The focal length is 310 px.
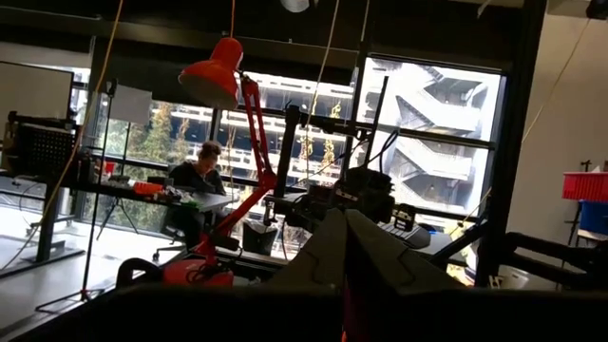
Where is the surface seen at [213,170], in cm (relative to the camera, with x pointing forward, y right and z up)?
(303.7, -92.3, 3.4)

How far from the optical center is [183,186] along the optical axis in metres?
2.63

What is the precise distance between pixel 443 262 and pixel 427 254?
32.1cm

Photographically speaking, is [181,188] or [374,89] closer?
[181,188]

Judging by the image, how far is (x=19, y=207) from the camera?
322.3 cm

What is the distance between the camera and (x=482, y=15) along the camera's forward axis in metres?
3.12

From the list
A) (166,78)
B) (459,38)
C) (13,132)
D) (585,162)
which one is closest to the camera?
(13,132)

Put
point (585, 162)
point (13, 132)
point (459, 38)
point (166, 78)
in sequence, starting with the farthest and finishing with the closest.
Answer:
1. point (166, 78)
2. point (459, 38)
3. point (585, 162)
4. point (13, 132)

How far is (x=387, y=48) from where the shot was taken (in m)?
3.25

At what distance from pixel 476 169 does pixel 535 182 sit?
0.58 meters

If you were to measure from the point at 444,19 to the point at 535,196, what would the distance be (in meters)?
1.97

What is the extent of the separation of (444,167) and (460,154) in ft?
0.73

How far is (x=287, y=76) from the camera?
3.42m

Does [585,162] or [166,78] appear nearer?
[585,162]

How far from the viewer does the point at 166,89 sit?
351.4 centimetres

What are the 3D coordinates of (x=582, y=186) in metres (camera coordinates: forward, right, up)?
(2.129, 1.929, -0.089)

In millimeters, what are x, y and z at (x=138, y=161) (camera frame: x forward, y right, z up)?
(3539, -1949, 139)

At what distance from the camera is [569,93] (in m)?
2.77

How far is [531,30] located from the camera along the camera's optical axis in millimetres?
670

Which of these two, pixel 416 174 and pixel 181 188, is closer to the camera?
pixel 181 188

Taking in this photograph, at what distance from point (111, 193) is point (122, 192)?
0.247 feet

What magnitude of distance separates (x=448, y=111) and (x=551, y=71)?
0.92 m

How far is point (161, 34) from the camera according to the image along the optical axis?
3.41 m
